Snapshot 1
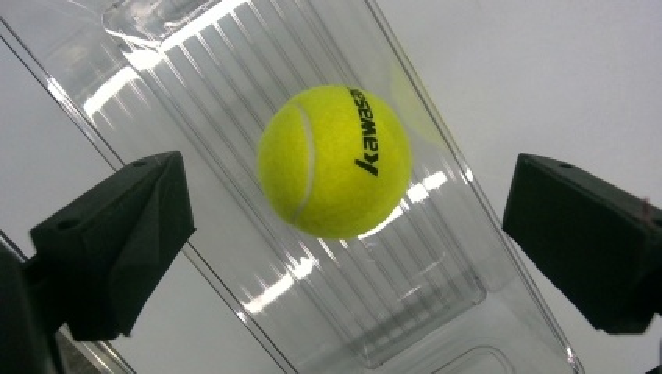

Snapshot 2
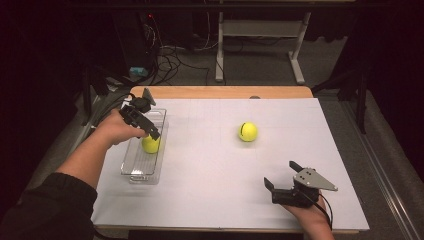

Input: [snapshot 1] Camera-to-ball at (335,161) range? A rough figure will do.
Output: 0.12 m.
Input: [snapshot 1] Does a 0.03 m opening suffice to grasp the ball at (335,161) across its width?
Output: No.
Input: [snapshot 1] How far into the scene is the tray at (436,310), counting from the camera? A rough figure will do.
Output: 0.21 m.
